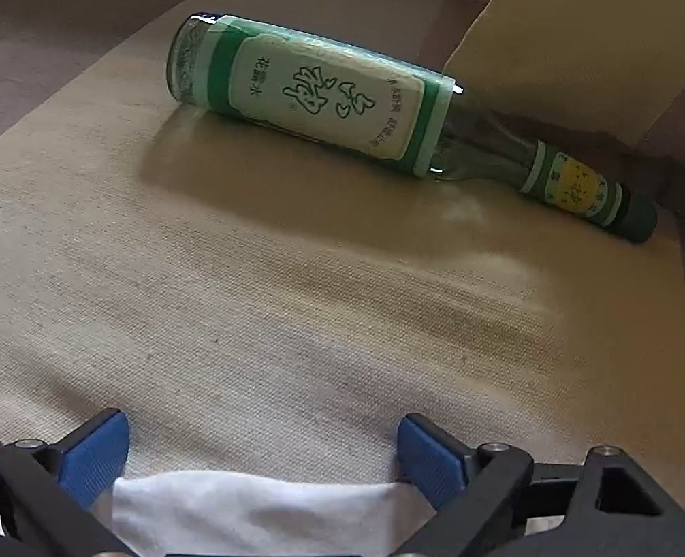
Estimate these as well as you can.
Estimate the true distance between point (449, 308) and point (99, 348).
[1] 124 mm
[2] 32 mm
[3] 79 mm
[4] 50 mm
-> [1] 124 mm
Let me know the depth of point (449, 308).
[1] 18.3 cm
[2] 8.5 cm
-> [1] 18.3 cm
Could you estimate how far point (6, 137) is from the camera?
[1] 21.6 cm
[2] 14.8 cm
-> [1] 21.6 cm
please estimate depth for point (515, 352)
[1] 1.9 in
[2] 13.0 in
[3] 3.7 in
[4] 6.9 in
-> [4] 6.9 in
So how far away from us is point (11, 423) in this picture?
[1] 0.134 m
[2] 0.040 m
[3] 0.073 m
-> [1] 0.134 m
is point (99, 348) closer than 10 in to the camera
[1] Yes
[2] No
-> [1] Yes
